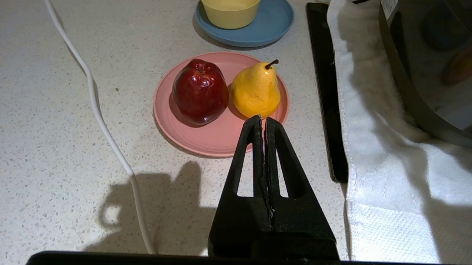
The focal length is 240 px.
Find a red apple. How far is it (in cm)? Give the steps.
Location: (200, 95)
Opposite edges: (180, 71), (222, 112)
Apparent span = sqrt((222 - 180)^2 + (112 - 71)^2) = 59 px
Physical span ≈ 7.4 cm
Depth = focal length * physical span / apparent span = 240 * 7.4 / 59 = 30.1 cm
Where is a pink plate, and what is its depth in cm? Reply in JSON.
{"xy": [208, 140], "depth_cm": 33.2}
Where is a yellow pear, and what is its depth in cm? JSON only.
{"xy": [254, 87], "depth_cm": 30.8}
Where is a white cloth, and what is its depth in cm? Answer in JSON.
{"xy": [408, 198], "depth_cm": 30.2}
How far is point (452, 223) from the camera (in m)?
0.290
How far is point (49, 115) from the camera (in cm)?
34.3
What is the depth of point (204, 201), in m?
0.294
